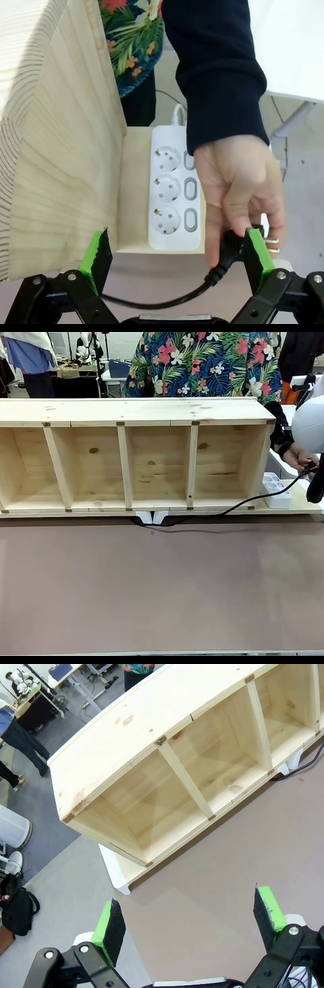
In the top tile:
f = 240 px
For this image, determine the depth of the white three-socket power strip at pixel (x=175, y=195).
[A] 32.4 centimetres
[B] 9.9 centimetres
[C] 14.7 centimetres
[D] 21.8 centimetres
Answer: [A]
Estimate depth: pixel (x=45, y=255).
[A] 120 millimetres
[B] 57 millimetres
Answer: [A]
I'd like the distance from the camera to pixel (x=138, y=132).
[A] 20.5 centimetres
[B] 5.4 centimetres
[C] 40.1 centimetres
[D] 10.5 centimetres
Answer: [C]
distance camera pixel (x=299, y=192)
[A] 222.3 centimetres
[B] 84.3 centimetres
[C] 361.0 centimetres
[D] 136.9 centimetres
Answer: [D]
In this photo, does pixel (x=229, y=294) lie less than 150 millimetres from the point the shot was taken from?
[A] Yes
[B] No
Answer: [B]
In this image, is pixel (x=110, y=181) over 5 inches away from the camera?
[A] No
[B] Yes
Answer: [B]
